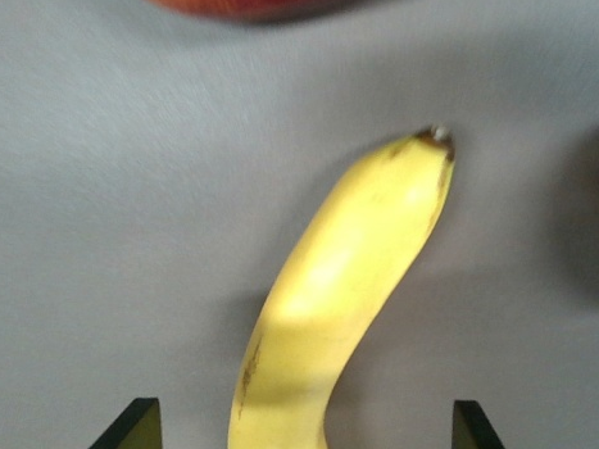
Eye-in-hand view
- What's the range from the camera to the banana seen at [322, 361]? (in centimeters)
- 16.8 cm
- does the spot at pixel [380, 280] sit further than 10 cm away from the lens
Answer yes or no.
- yes
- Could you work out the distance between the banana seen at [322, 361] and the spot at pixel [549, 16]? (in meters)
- 0.141 m
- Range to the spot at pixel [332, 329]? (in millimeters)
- 163 mm
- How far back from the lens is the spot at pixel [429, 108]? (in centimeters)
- 17.8 cm
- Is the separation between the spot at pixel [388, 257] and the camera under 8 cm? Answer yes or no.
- no
